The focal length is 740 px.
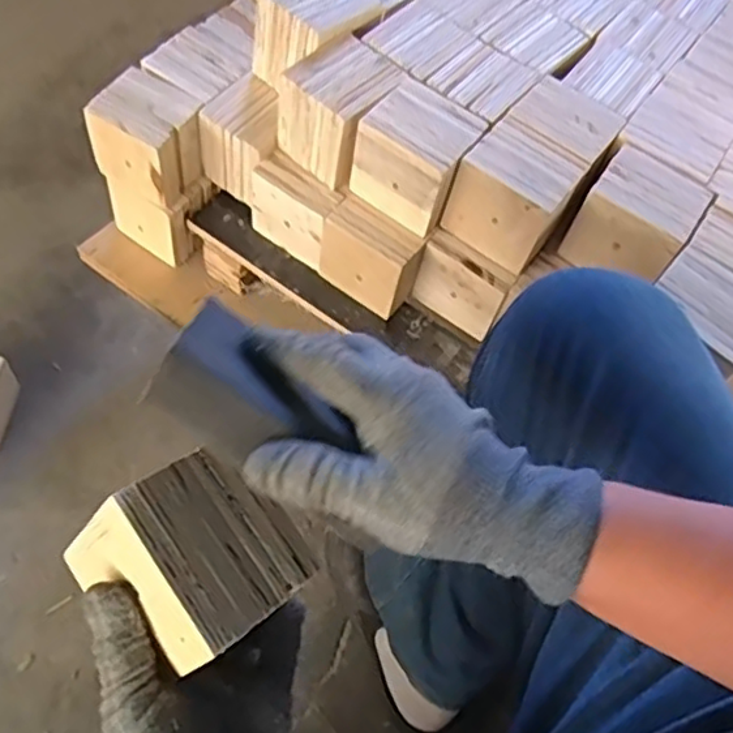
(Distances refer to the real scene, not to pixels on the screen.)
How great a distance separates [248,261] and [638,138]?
0.406 metres

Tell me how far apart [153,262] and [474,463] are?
24.46 inches

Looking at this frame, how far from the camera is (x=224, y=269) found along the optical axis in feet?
2.716

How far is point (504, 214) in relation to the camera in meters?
0.658

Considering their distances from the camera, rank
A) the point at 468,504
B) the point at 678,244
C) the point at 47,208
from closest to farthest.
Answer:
the point at 468,504
the point at 678,244
the point at 47,208

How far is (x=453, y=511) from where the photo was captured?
32.6 cm

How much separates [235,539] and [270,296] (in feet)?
1.561

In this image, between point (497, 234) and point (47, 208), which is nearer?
point (497, 234)

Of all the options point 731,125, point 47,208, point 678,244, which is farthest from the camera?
point 47,208

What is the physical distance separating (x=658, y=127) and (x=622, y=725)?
534 mm

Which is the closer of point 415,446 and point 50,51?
point 415,446

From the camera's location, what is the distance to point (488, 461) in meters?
0.336

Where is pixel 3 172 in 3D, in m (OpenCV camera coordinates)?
(-0.547, -0.292, 1.109)

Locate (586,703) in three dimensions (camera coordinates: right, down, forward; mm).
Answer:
(127, 194, 424)

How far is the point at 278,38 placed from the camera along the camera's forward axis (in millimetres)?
707

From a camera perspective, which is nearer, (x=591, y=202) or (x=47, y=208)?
(x=591, y=202)

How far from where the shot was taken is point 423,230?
2.299 feet

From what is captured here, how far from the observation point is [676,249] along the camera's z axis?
63.3cm

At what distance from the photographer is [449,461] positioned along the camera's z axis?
331mm

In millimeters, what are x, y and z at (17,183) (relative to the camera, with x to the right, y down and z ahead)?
(-522, -274, 1102)

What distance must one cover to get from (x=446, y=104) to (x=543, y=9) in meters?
0.194

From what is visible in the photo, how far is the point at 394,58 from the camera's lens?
696 mm

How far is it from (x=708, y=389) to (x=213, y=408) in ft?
1.101
